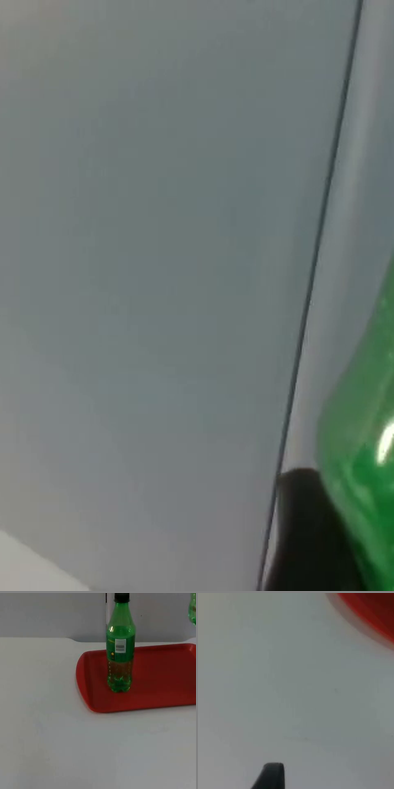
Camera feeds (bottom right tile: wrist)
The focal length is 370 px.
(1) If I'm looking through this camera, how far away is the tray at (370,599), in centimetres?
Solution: Approximately 60.8 centimetres.
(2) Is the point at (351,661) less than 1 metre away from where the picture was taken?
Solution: Yes.
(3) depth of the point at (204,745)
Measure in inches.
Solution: Approximately 17.9 inches.
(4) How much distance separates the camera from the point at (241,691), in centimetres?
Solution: Approximately 50.7 centimetres.
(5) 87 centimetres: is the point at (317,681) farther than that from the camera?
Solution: No.
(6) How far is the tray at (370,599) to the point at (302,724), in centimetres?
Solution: Approximately 26.3 centimetres.
